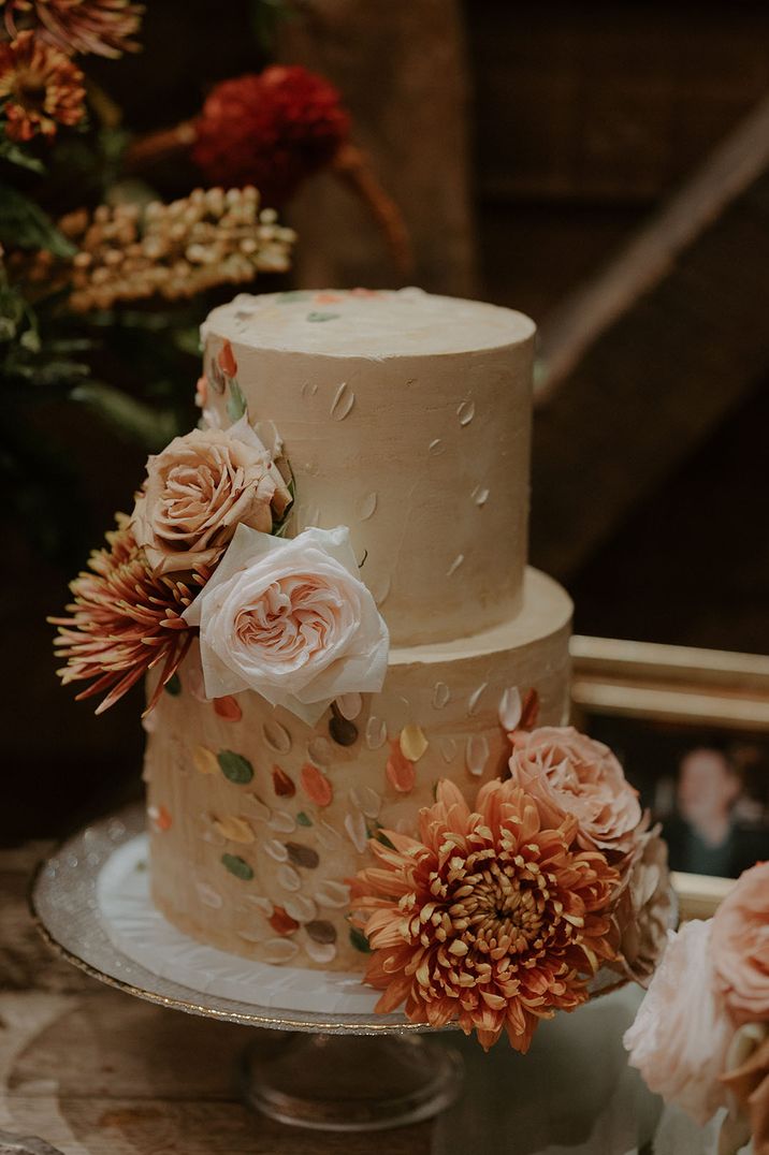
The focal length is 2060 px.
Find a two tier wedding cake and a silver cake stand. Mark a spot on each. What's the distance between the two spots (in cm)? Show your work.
Two tier wedding cake: pixel (365, 670), depth ≈ 76.7 cm
Silver cake stand: pixel (304, 1042), depth ≈ 91.3 cm
Difference in the image plane ≈ 17.4 cm
Depth difference = 91.3 − 76.7 = 14.6 cm
Straight-line distance = √(difference in the image plane² + depth difference²) = √(17.4² + 14.6²) = 22.7 cm
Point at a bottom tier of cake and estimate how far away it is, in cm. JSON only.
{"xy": [332, 780], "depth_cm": 81.0}
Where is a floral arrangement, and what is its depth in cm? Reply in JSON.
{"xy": [223, 584], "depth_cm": 76.8}
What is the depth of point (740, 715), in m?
1.059
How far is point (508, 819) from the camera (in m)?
0.771
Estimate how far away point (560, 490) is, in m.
1.160
